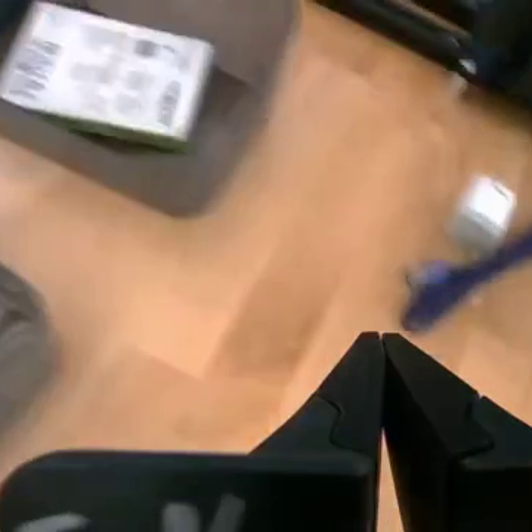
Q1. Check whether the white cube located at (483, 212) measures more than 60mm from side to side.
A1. no

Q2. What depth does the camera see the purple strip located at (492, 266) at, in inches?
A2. Looks like 12.7in.

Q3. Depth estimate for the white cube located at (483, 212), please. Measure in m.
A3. 0.316m.

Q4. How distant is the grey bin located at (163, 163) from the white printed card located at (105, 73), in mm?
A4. About 68mm.

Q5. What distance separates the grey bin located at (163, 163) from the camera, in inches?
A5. That's 11.9in.

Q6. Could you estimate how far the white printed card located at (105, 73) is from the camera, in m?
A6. Roughly 0.302m.

